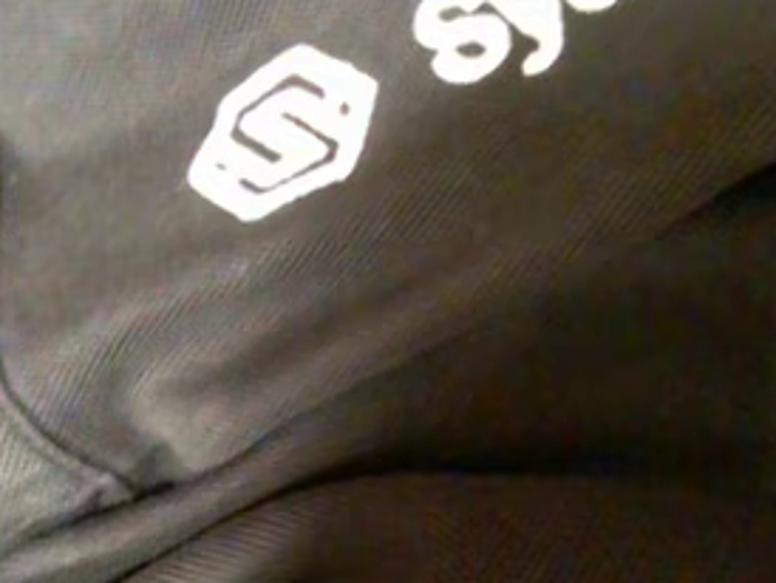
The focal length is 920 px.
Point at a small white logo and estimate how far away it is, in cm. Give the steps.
Location: (290, 128)
Endpoints: (244, 220), (326, 55)
Size in the image = sqrt((326 - 244)**2 + (220 - 55)**2) = 184 px
True size ~ 2.2 cm
Distance from the camera = focal length * true size / size in the image = 920 * 2.2 / 184 = 11.0 cm
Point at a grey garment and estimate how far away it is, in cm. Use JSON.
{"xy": [706, 428], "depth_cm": 10.8}
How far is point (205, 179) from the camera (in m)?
0.12
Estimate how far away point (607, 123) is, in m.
0.10
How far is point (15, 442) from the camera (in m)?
0.12
